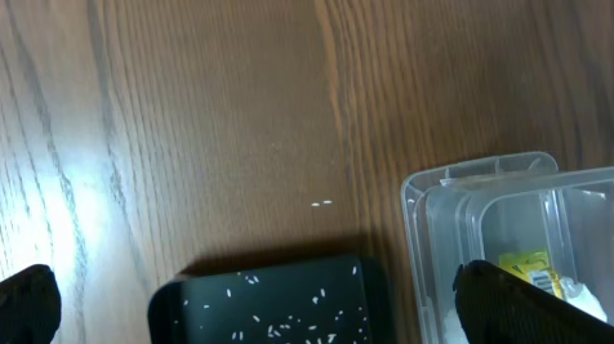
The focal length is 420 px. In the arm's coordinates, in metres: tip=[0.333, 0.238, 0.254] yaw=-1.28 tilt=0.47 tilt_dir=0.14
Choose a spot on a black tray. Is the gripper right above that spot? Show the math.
Black tray: at (167, 304)
Spot straight below the gripper: (230, 180)
Gap right in the picture ≈ -0.054 m
Gap up in the picture ≈ -0.106 m
Picture right, in the arm's axes = (cos(yaw), sin(yaw)) = (cos(-1.28), sin(-1.28)) = (0.287, -0.958)
Picture up, in the arm's axes = (-sin(yaw), cos(yaw)) = (0.958, 0.287)
Move = gap right × picture right + gap up × picture up = -0.054 × (0.287, -0.958) + (-0.106) × (0.958, 0.287) = (-0.117, 0.021) m
Target = tip + move = (0.333, 0.238) + (-0.117, 0.021) = (0.216, 0.259) m
Distance to move = √((-0.117)² + 0.021²) = 0.119 m
Lined up (within 0.02 m)? 0.119 ≥ 0.02, so no
